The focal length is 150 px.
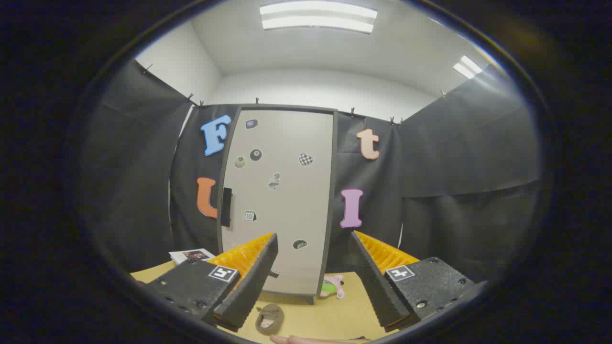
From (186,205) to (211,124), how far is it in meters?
0.727

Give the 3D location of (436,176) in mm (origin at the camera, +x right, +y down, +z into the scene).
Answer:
(809, 19, 736)

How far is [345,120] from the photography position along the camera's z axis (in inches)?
44.23

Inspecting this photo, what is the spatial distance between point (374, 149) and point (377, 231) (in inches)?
27.37

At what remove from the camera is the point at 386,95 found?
1219mm

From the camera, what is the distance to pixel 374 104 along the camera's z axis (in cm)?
117.7

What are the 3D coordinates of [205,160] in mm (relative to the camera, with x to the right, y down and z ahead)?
(-753, -108, 913)

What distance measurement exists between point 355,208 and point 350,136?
1.977 feet

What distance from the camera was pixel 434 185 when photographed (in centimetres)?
74.5

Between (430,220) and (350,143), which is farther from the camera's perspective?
(350,143)

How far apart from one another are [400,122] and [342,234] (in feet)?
3.844

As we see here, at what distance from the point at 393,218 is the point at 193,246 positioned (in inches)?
59.83

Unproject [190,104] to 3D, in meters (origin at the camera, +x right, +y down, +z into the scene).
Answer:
(-1.035, -0.677, 0.869)

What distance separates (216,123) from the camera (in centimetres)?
97.8

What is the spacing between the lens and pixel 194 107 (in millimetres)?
930

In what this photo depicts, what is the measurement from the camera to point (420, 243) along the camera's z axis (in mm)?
733

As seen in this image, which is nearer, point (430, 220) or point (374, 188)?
point (430, 220)

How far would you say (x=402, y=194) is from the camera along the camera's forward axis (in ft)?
3.321

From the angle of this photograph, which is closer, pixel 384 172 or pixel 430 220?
pixel 430 220

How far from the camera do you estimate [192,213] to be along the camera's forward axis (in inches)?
32.00

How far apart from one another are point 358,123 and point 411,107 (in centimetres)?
76.3
